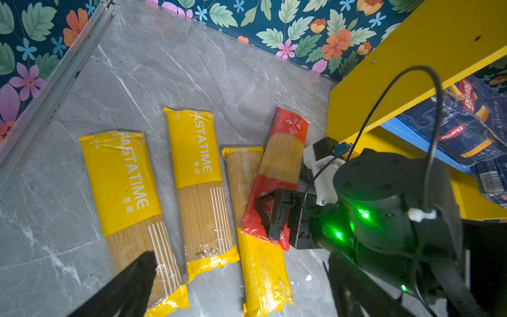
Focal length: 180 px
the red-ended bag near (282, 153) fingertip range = 28.3 centimetres.
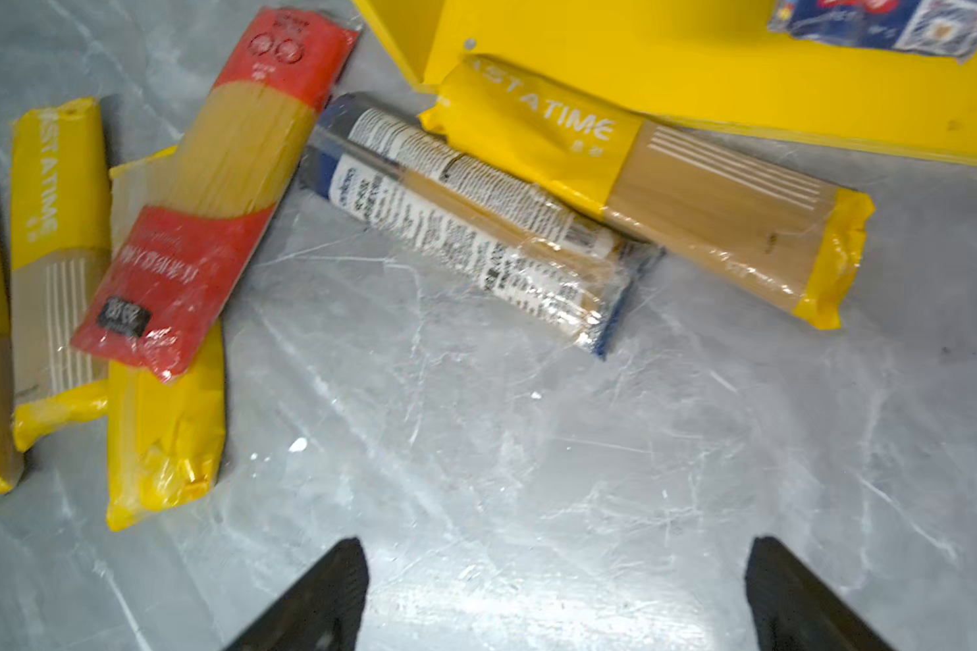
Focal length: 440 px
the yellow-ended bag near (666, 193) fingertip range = 23.0 centimetres.
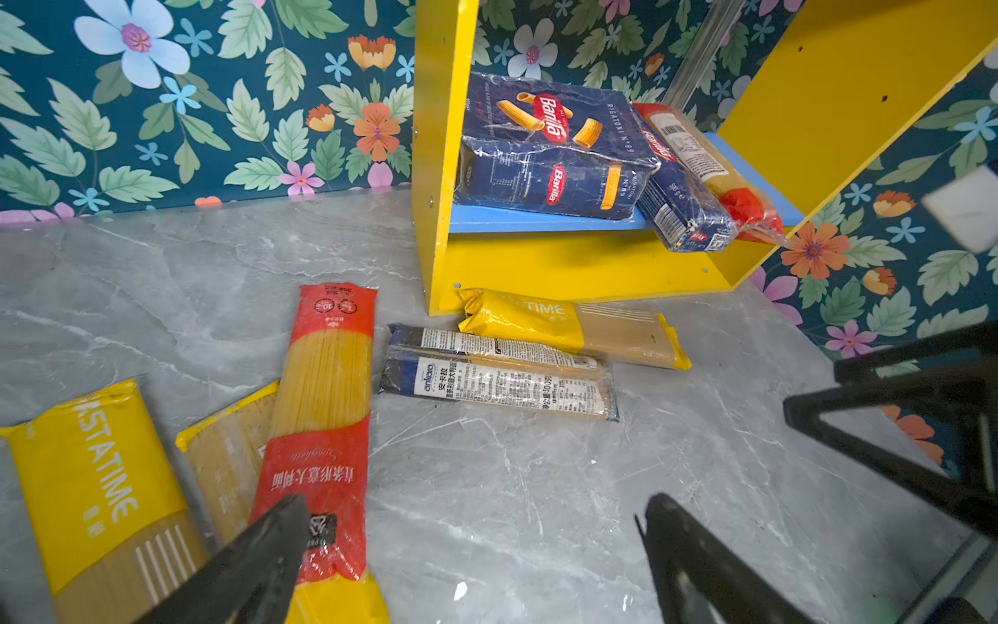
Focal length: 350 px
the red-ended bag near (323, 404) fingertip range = 26.9 centimetres.
